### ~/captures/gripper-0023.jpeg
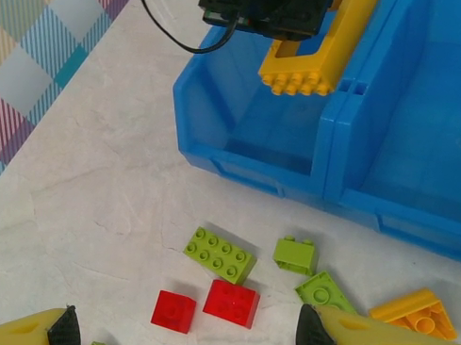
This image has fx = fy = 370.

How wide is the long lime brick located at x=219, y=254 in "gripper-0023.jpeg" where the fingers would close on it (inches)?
~1.2 inches.
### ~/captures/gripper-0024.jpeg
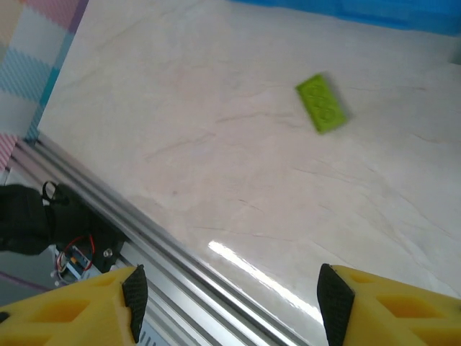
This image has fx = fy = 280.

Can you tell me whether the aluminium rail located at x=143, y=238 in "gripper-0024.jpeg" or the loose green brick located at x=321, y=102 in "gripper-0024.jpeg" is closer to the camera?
The loose green brick.
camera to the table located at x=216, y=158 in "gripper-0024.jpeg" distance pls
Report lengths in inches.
~14.7 inches.
